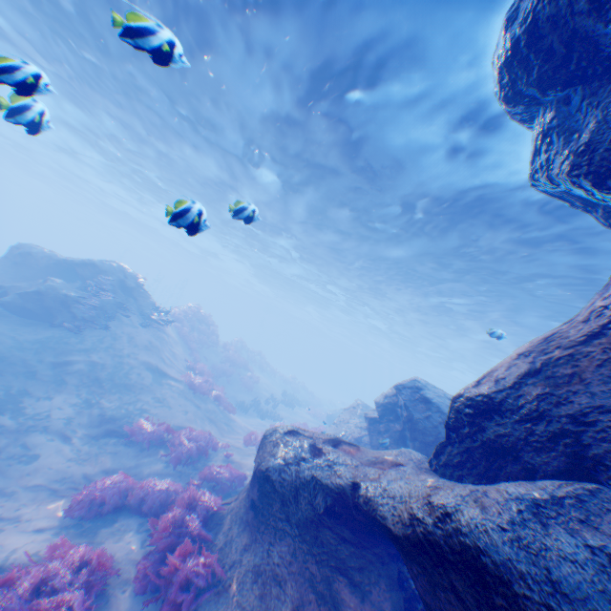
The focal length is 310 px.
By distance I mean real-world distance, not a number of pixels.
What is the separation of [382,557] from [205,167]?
21167 mm

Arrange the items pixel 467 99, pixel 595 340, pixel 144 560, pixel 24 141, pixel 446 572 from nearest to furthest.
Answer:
pixel 446 572
pixel 595 340
pixel 144 560
pixel 467 99
pixel 24 141

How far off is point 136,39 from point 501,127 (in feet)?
31.8

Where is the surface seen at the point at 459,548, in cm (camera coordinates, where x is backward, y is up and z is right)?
(-310, -247, 156)

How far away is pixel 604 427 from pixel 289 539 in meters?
5.06

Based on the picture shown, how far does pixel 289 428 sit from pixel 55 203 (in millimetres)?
92441

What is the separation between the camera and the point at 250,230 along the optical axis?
27938 mm

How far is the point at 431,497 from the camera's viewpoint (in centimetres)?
370

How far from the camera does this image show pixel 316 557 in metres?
5.31

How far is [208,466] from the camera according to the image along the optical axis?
948 centimetres

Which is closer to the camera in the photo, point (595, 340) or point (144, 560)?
point (595, 340)

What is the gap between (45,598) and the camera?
4.83 meters

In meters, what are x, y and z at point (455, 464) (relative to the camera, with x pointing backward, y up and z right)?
(-4.89, -2.54, 2.41)

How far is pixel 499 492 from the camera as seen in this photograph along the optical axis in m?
3.36

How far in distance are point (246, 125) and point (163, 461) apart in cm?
1398

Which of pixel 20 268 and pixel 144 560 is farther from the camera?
pixel 20 268

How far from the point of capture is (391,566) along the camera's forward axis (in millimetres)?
5281

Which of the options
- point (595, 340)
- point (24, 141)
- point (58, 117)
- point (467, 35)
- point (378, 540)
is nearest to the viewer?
point (595, 340)

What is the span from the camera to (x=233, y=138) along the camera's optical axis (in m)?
15.4

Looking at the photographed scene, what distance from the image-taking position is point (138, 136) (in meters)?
19.7

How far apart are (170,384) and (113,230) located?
245ft

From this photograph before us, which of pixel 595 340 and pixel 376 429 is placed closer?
pixel 595 340

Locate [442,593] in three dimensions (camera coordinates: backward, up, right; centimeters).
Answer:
(-323, -305, 145)
